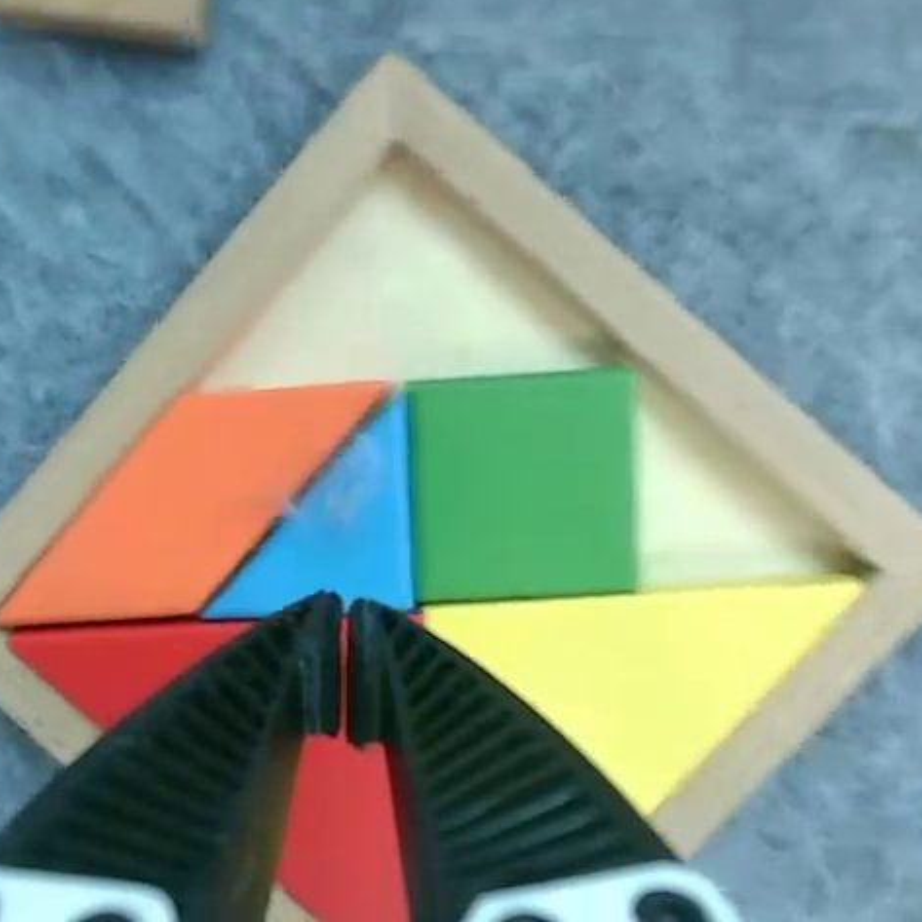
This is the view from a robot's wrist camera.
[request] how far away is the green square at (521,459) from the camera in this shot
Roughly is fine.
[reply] 0.14 meters
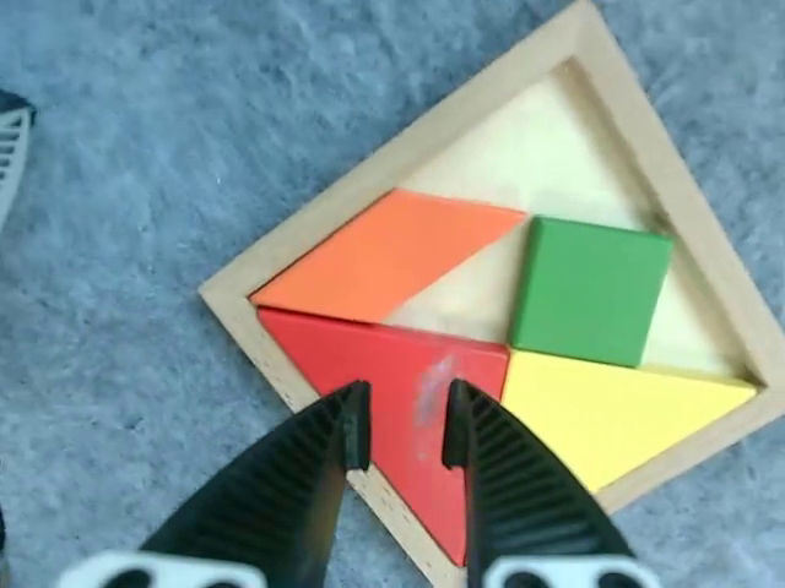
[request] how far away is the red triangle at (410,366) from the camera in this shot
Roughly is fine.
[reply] 0.15 meters
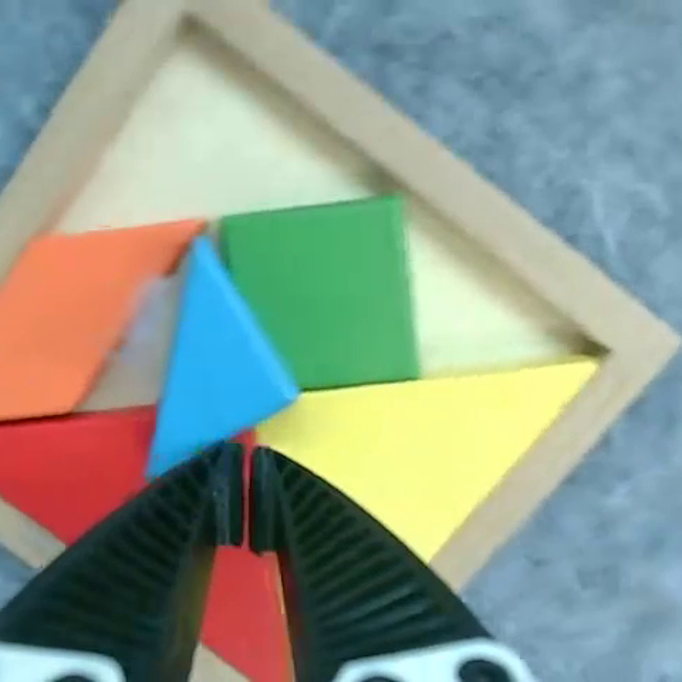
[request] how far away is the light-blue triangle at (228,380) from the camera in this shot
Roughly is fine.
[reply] 0.12 meters
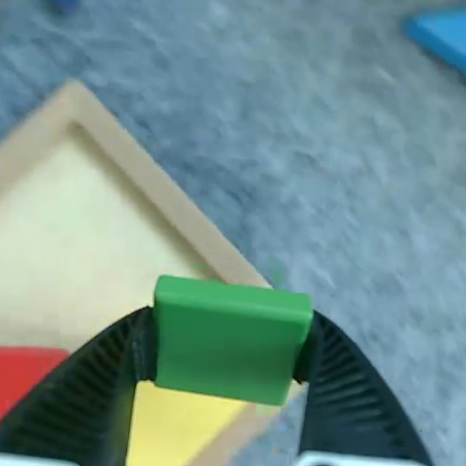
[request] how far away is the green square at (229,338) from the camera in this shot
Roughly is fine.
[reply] 0.11 meters
